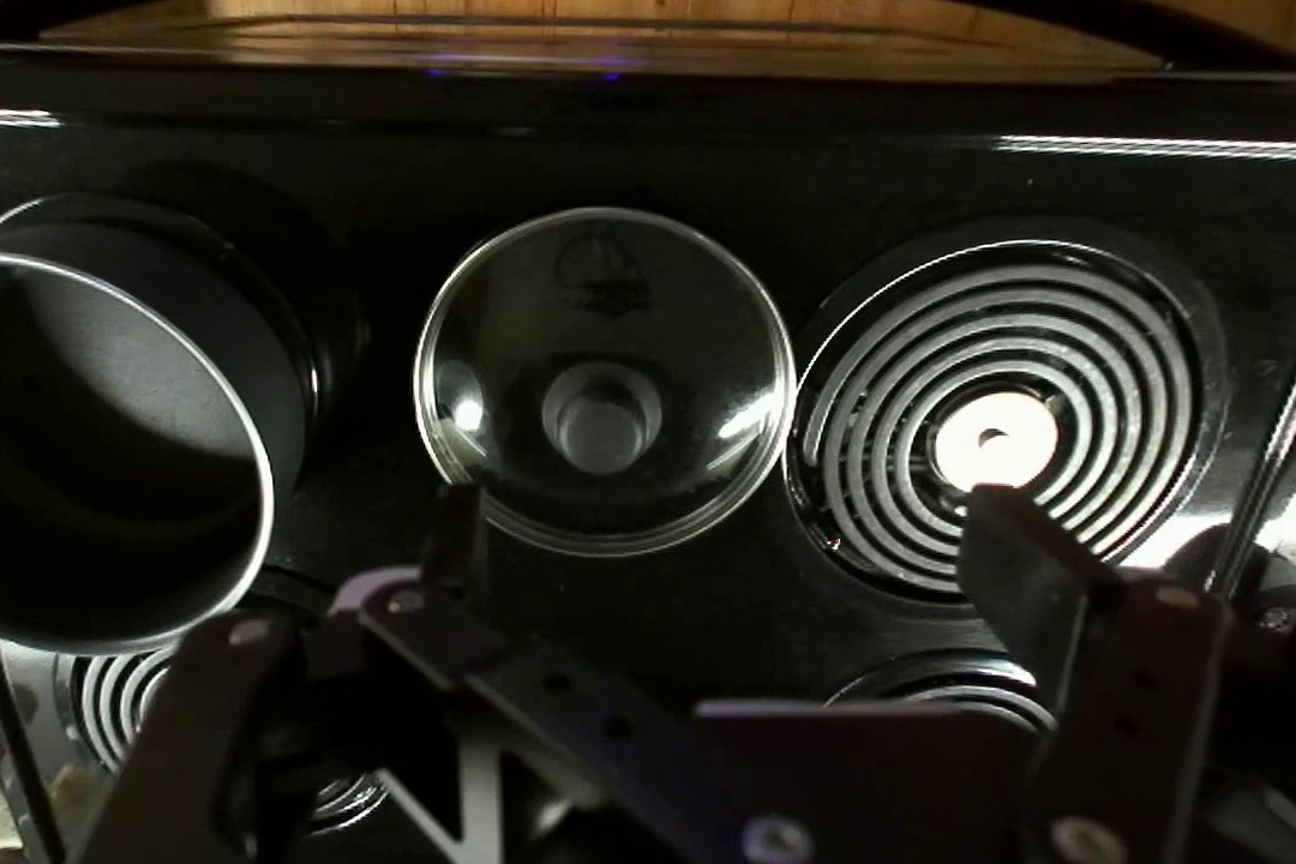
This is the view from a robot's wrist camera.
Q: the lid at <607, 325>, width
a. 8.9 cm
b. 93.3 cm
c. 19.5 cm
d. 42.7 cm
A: c. 19.5 cm
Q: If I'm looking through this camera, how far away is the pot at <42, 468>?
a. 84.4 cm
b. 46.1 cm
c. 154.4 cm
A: b. 46.1 cm
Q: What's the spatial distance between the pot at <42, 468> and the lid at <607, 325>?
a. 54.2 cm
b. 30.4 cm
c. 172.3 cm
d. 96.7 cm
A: b. 30.4 cm
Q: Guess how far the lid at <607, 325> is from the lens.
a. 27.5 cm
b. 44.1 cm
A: b. 44.1 cm
